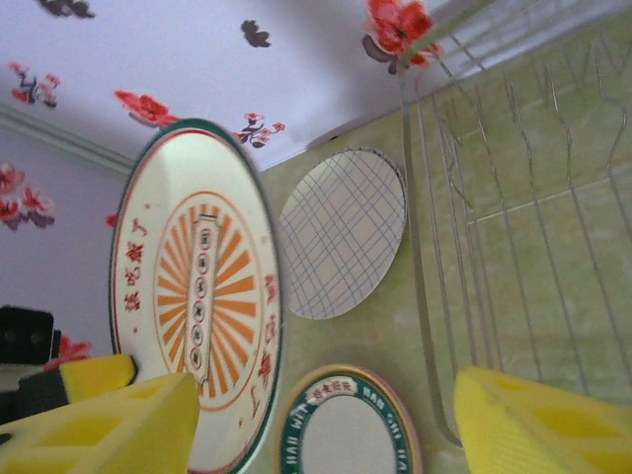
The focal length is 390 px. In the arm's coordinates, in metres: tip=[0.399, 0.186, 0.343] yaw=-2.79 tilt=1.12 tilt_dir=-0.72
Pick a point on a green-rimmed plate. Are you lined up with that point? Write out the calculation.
Green-rimmed plate: pixel (348, 424)
Spot straight below the gripper: (618, 415)
Gap right in the image ≈ -0.261 m
Gap up in the image ≈ 0.002 m
Image right, in the arm's axes = (cos(yaw), sin(yaw)) = (cos(-2.79), sin(-2.79)) = (-0.939, -0.344)
Image up, in the arm's axes = (-sin(yaw), cos(yaw)) = (0.344, -0.939)
Move = gap right × image right + gap up × image up = -0.261 × (-0.939, -0.344) + 0.002 × (0.344, -0.939) = (0.246, 0.088) m
Target = tip + move = (0.399, 0.186) + (0.246, 0.088) = (0.645, 0.274) m
Length of the move = √(0.246² + 0.088²) = 0.261 m
Lined up (within 0.02 m)? 0.261 ≥ 0.02, so no
